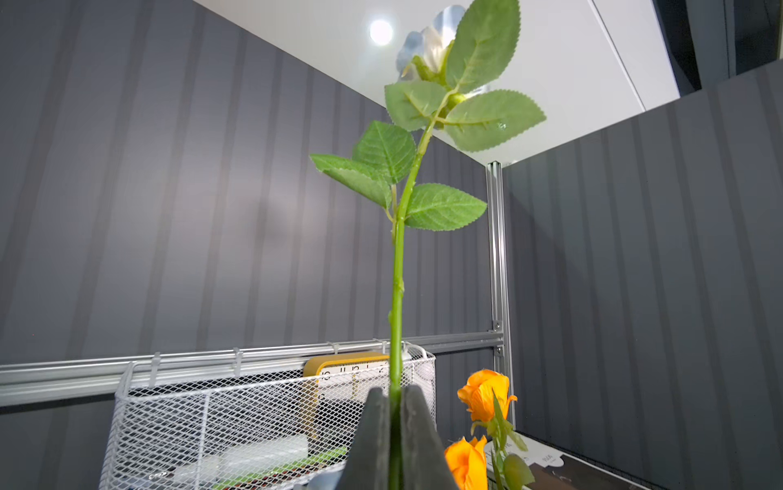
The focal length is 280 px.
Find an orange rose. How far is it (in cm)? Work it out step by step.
Location: (485, 381)
Edges: (467, 405), (508, 387)
Size in pixels = √((508 - 467)² + (405 - 387)²) = 45 px
True size ≈ 6.0 cm
Distance = focal length · true size / size in pixels = 280 · 6.0 / 45 = 37.3 cm
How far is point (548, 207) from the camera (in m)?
0.71
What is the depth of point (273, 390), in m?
0.34
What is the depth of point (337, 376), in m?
0.40
